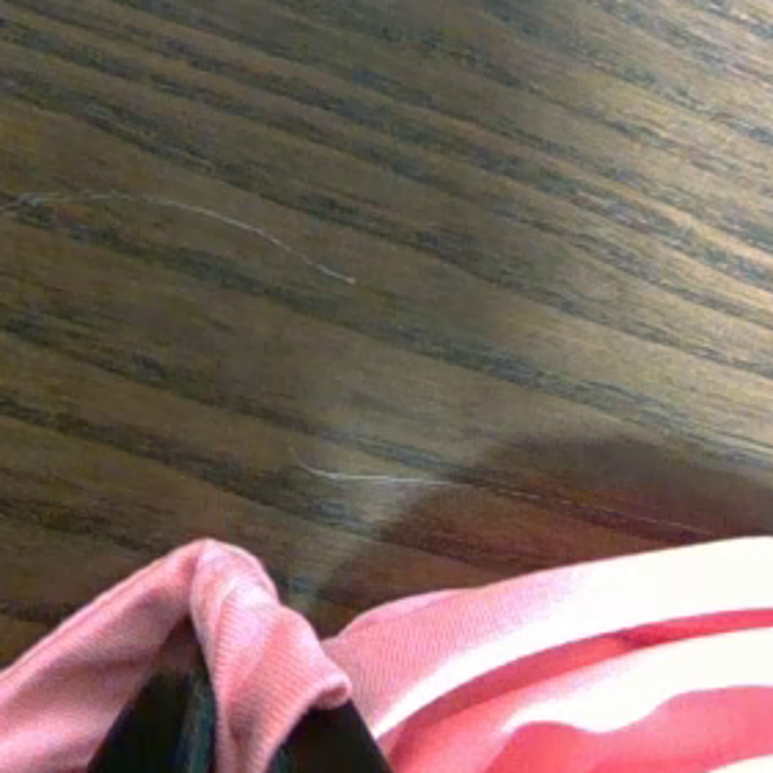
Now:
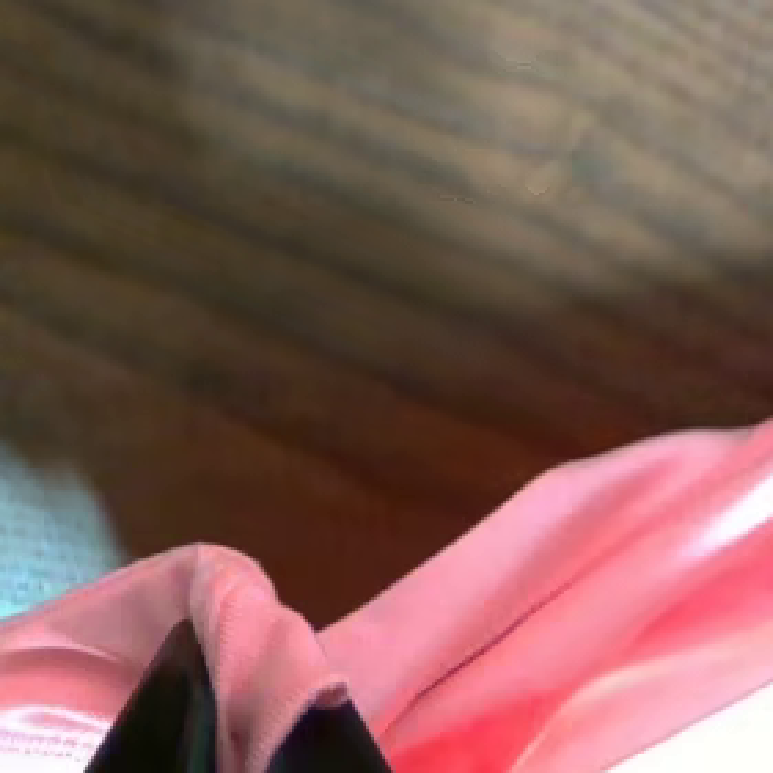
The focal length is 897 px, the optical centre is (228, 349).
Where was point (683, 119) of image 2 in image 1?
out of view
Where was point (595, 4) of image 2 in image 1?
out of view
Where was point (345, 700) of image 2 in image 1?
on the gripper
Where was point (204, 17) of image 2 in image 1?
[388, 439]
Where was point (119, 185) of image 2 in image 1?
hidden
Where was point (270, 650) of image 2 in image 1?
on the gripper
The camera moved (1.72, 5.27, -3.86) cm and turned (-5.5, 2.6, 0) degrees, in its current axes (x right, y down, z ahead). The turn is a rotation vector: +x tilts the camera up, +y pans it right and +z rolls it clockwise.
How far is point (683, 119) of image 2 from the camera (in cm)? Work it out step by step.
Same point in image 1: out of view, so can't triangulate
Depth by eye ~ 17.2 cm
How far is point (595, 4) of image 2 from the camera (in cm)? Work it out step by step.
Same point in image 1: out of view, so can't triangulate
Depth by eye ~ 16.0 cm
